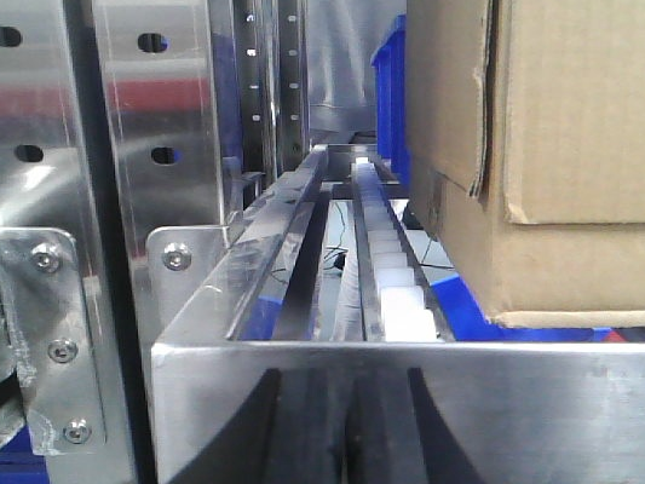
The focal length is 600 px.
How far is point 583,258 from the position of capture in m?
0.225

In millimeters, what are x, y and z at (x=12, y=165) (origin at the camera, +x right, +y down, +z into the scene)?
(-134, -33, 265)

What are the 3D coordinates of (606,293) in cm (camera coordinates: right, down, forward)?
(11.0, 2.0, 23.1)

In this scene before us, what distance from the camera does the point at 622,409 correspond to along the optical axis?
16.2 centimetres

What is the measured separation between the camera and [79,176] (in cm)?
27.1

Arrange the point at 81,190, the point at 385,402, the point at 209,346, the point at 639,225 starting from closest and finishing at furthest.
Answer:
1. the point at 385,402
2. the point at 209,346
3. the point at 639,225
4. the point at 81,190

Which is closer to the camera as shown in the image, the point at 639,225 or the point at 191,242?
the point at 639,225

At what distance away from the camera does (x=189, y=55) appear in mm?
256

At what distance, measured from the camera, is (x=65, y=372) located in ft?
0.999

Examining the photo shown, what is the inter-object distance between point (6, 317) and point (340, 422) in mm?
258

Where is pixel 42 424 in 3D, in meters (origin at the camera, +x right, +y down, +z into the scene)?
(-0.144, 0.094, 0.315)

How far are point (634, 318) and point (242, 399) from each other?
0.561ft

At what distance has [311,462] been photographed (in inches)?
2.97

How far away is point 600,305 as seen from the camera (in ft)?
0.767

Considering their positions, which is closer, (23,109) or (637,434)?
(637,434)

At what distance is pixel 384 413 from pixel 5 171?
23.6 cm

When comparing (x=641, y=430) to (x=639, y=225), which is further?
(x=639, y=225)

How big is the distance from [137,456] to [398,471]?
29.0cm

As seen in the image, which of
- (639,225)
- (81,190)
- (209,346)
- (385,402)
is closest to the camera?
(385,402)

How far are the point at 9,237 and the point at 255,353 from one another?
0.635 feet

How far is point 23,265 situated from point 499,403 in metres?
0.229

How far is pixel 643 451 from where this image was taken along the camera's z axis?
0.164 meters

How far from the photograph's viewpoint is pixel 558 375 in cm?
15.5
